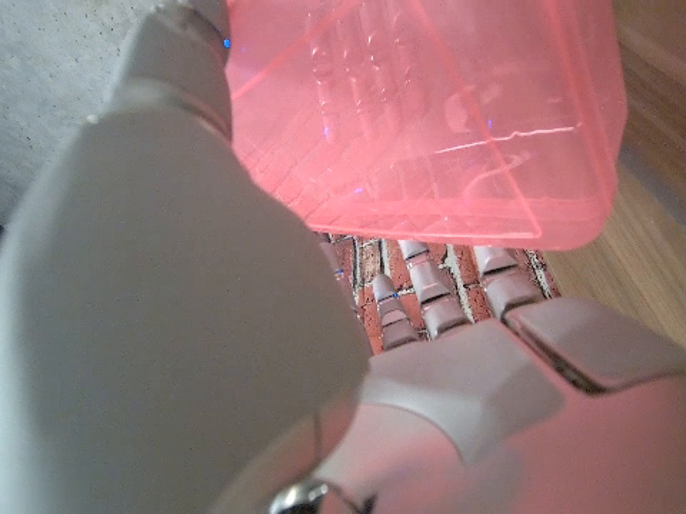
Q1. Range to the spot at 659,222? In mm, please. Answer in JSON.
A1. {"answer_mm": 259}

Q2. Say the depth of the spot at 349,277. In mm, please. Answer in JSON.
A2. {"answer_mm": 705}

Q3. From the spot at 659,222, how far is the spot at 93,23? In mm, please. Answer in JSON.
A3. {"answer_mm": 1047}

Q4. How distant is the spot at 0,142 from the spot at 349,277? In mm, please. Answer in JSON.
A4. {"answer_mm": 1049}

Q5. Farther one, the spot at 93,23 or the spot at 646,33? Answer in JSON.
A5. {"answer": "spot at 93,23"}

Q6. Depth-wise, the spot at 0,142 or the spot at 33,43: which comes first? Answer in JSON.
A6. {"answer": "spot at 33,43"}

